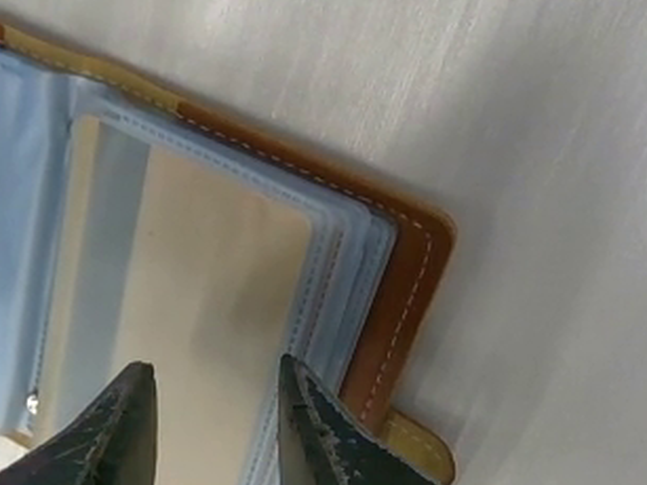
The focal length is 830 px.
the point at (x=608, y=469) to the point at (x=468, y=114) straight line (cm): 6.8
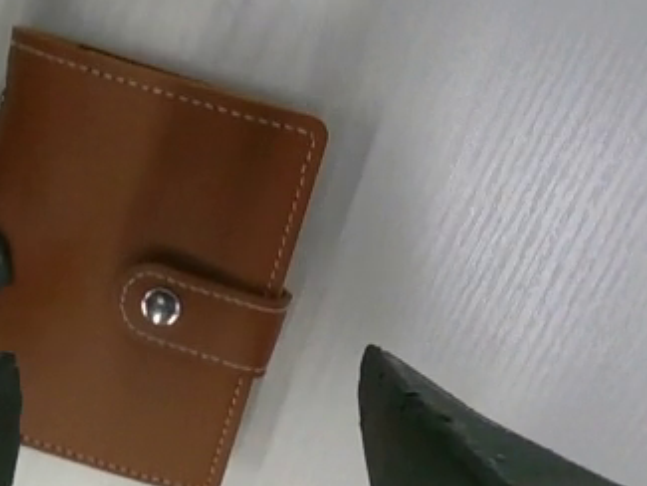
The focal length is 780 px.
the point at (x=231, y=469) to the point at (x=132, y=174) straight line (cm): 9.0
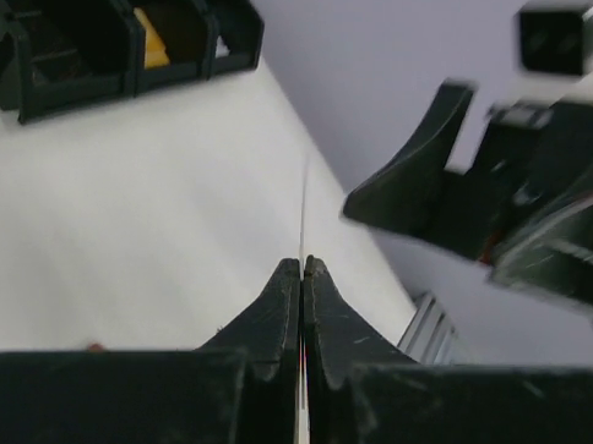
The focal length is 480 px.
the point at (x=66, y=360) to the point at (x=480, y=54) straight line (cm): 73.4
